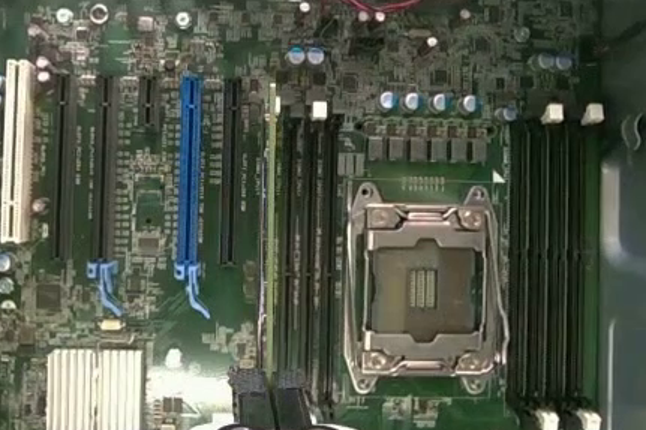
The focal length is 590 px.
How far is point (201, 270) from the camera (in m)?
0.290
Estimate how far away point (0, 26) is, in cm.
29.1
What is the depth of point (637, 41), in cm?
27.4
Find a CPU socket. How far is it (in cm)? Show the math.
Position in the image: (424, 315)
Edge pixels: (425, 204), (425, 375)
Span in pixels = 375 - 204 = 171 px
Real span ~ 8.4 cm
Depth = focal length * real span / span in pixels = 590 * 8.4 / 171 = 29.0 cm
